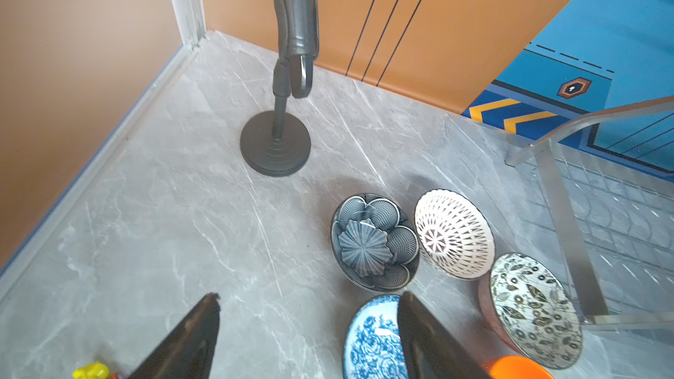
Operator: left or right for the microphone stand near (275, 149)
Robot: left
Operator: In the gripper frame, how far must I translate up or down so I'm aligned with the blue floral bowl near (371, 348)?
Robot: down by 0.221 metres
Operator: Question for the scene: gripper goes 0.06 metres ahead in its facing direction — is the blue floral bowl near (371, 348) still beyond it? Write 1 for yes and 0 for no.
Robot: 1
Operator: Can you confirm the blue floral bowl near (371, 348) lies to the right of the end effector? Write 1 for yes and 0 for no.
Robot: 1
